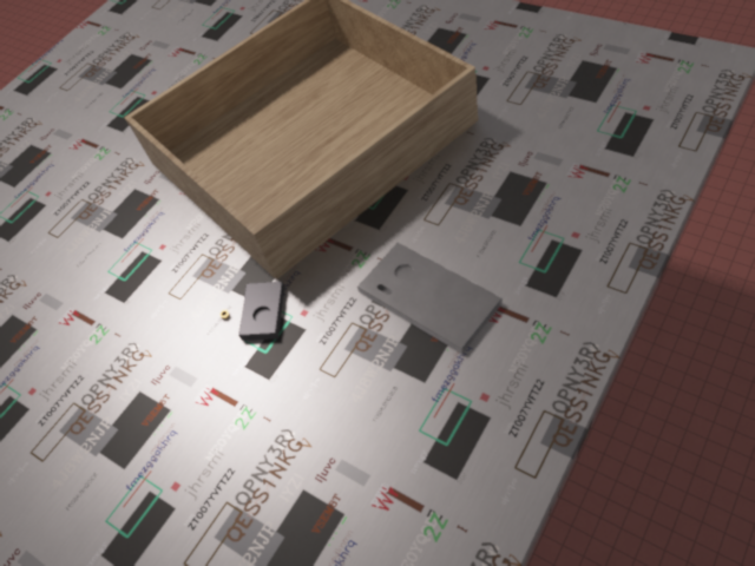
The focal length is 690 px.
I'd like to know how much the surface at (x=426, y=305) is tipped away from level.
0 deg
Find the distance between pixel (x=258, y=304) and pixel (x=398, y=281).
14.8 centimetres
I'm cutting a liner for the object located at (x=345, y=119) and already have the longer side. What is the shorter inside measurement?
26.4 centimetres
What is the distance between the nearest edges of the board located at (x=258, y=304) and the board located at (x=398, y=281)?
8.1 centimetres
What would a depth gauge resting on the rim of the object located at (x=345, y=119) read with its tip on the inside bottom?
7.3 centimetres
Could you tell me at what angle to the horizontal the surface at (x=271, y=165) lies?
0 deg
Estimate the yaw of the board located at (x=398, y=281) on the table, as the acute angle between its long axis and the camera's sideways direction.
39 deg
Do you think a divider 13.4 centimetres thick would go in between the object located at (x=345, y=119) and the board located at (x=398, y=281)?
no
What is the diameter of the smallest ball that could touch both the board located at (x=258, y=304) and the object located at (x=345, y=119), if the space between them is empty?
1.1 centimetres
